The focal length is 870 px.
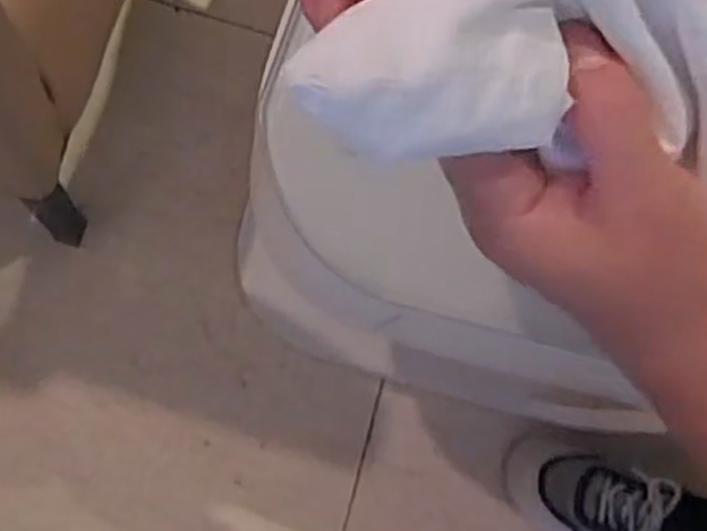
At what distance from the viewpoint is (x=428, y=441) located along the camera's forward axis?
1.029 m

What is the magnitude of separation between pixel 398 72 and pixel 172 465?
0.845 metres

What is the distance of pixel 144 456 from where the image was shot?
983 millimetres

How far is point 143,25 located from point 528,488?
0.711 metres

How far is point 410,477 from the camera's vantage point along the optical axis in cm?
102.2

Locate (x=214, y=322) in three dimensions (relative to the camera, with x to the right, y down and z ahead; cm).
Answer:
(-16.4, 6.5, 101.5)

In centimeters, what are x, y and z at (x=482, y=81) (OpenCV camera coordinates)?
(3.1, -4.6, 22.1)

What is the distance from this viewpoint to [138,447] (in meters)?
0.985

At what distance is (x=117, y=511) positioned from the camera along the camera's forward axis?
96.5 cm

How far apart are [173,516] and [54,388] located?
194 millimetres

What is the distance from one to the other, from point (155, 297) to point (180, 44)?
13.19 inches

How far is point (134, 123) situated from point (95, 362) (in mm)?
321

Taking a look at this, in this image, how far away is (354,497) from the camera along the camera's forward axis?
1.009 m

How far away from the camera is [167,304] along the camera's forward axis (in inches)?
39.76

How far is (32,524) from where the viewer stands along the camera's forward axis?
3.103 feet

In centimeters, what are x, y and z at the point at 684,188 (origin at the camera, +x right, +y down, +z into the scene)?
(9.0, -2.2, 25.6)

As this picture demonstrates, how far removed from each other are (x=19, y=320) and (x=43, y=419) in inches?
4.56

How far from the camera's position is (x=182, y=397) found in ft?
3.281
